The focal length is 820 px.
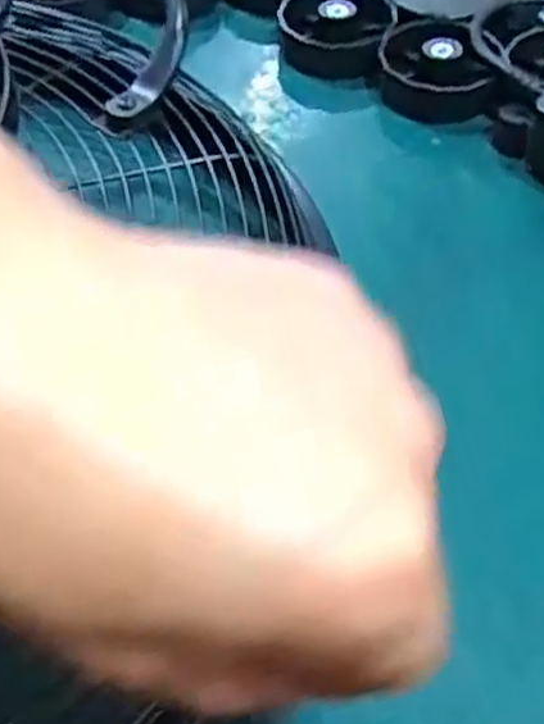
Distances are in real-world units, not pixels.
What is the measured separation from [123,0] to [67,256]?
425 millimetres

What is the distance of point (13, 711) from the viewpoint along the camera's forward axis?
271 mm

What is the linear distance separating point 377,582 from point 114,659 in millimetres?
50

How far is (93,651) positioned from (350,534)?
5.1 cm

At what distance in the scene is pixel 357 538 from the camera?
124 mm

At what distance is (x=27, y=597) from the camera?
0.414 feet

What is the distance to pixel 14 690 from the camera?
0.275 m

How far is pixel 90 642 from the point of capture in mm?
135

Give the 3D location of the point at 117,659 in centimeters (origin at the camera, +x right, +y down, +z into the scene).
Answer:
(-2.7, 5.3, 14.2)

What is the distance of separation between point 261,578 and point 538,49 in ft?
1.375

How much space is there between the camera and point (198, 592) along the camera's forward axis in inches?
4.90

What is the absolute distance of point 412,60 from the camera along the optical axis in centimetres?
47.6

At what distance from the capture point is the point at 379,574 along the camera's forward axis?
0.412ft

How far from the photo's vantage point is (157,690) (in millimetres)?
153

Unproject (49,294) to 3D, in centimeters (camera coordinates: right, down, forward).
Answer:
(-3.9, -1.2, 14.2)

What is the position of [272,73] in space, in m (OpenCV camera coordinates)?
(0.000, -0.170, 0.494)

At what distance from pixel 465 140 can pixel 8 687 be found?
0.345 m
